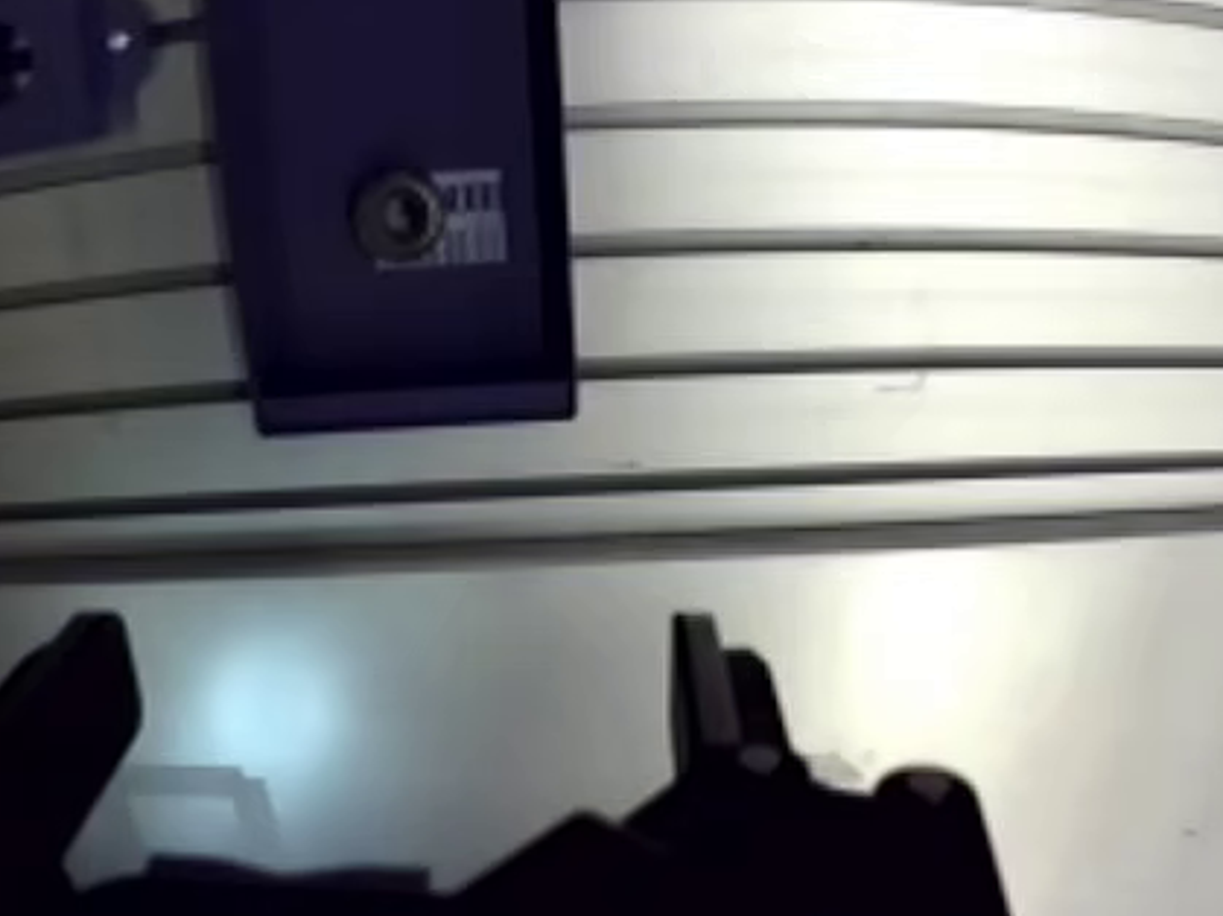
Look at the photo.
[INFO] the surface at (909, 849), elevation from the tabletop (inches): 13.5
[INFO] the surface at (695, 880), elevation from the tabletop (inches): 13.7
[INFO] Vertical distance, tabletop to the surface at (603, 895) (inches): 13.9
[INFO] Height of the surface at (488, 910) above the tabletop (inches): 14.0
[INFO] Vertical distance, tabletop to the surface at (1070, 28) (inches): 0.0
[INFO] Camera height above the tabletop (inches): 16.8
